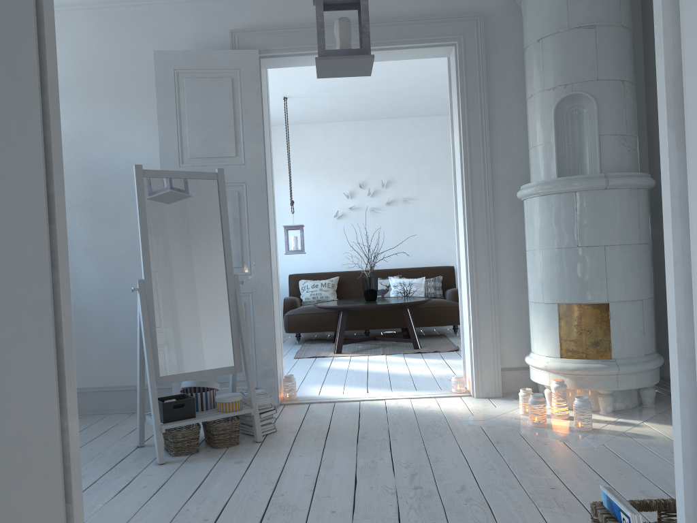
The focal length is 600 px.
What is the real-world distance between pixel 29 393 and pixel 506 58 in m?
3.66

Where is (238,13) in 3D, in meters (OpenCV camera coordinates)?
(-0.73, -1.73, 4.02)

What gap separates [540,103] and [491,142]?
47cm

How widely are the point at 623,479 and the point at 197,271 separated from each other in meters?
2.25

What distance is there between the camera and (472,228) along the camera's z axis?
3934 millimetres

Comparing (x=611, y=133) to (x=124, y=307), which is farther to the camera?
(x=124, y=307)

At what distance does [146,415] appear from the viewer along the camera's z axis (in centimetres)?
320

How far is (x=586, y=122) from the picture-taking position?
348cm

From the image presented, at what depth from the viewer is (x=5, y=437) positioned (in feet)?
3.46

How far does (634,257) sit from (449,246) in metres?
4.60

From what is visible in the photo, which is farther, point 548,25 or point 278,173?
point 278,173

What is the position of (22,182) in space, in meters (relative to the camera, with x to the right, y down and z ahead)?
(-0.62, -0.17, 1.15)

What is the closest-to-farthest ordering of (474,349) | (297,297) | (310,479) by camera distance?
(310,479) < (474,349) < (297,297)

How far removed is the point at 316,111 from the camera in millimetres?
7391

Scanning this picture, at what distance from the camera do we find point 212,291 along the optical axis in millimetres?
3279

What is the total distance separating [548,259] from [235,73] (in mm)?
2288

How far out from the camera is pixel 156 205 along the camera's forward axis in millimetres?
3167

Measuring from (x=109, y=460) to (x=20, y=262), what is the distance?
2.21m

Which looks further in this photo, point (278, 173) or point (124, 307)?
point (278, 173)

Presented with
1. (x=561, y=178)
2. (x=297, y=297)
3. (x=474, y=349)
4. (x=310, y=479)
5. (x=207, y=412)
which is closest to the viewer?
(x=310, y=479)

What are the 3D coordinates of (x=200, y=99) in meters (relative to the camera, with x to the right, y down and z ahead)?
(-0.95, -1.11, 3.89)

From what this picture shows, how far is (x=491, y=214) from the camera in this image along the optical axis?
3925 mm

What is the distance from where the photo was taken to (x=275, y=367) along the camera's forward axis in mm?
3958
